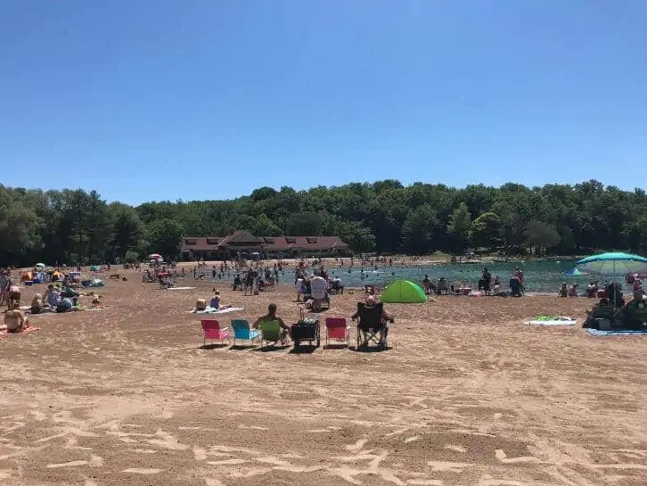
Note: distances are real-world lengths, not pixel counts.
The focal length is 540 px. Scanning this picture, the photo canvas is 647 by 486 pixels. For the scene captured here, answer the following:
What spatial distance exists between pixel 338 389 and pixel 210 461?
131 inches

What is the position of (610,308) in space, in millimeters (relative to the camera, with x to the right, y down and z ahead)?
(7802, 1766, 14781)

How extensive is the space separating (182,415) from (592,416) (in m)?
5.31

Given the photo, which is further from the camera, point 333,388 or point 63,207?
point 63,207

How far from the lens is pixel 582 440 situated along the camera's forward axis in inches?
240

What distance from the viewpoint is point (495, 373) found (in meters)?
9.68

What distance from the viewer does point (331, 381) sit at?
907cm

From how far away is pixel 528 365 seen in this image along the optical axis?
10352 millimetres

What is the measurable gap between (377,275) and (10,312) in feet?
167

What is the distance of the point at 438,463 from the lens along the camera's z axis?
5.50 meters

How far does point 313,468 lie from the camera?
5.35m

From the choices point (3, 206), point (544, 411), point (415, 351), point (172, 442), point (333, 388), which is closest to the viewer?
point (172, 442)

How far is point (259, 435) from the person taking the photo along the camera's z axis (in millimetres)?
6297

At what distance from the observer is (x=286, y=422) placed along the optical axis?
6801 mm

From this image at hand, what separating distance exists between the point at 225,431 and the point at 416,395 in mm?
3036

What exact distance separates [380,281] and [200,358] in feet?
144

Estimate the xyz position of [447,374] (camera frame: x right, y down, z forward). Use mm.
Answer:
(2191, 2308, 9594)

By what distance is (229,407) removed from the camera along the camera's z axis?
749 centimetres

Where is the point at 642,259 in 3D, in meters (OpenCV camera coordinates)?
(9.07, 0.46, 15.50)

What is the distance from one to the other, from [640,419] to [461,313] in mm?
12615

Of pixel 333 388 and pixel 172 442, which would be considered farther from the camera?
pixel 333 388

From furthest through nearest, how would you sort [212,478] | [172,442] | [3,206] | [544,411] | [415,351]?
1. [3,206]
2. [415,351]
3. [544,411]
4. [172,442]
5. [212,478]
